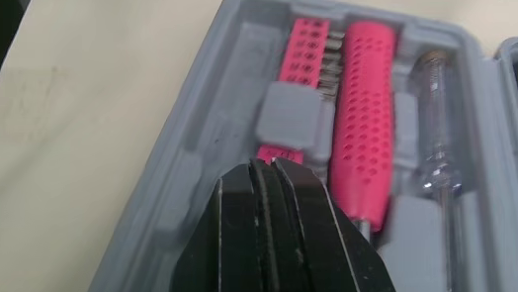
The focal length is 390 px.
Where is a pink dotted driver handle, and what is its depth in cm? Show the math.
Position in the image: (364, 124)
Edge pixels: (335, 122), (392, 128)
Apparent size = sqrt((392 - 335)**2 + (128 - 122)**2) = 57 px
Physical size ~ 2.1 cm
Distance from the camera = focal length * physical size / apparent size = 390 * 2.1 / 57 = 14.4 cm
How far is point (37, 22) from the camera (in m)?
0.195
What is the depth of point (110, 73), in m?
0.175
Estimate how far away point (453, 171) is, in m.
0.137
